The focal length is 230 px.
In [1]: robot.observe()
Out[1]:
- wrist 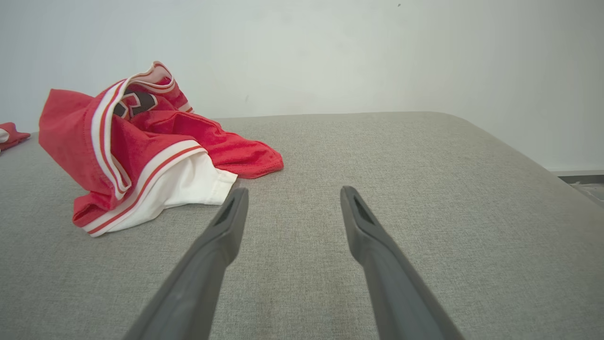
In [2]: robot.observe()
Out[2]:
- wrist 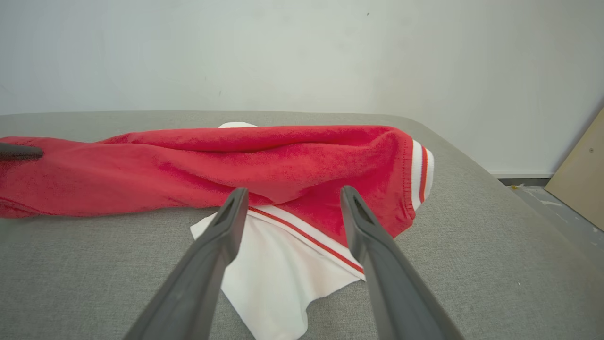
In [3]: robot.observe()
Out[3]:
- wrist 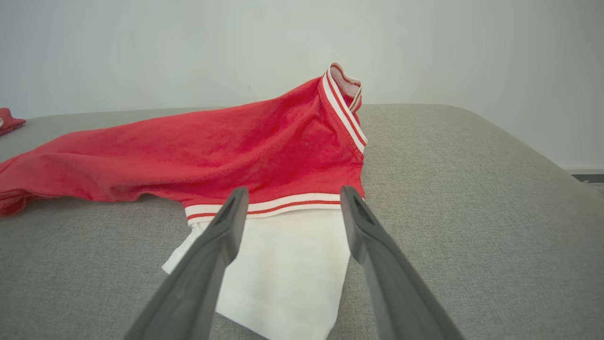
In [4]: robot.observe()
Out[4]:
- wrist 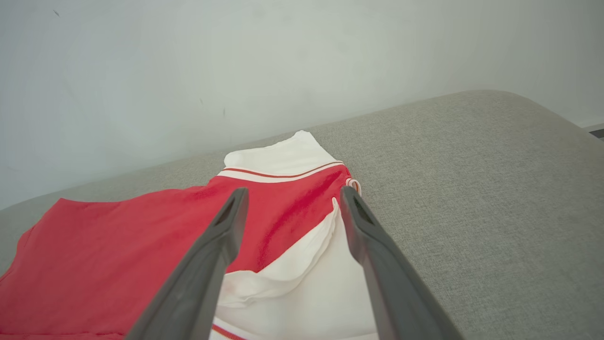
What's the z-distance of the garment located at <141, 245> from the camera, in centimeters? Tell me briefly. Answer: About 25 centimeters.
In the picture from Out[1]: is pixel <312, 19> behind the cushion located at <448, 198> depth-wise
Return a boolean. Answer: true
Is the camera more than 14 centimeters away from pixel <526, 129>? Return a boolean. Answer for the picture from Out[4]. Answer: true
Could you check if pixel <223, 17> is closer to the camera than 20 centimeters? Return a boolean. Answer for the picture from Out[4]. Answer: false
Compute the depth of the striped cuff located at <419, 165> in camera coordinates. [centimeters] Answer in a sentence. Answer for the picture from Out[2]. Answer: I'd estimate 16 centimeters.
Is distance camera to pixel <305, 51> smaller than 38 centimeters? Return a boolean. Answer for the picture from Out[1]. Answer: false
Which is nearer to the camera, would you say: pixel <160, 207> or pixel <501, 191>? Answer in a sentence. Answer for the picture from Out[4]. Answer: That would be pixel <501, 191>.
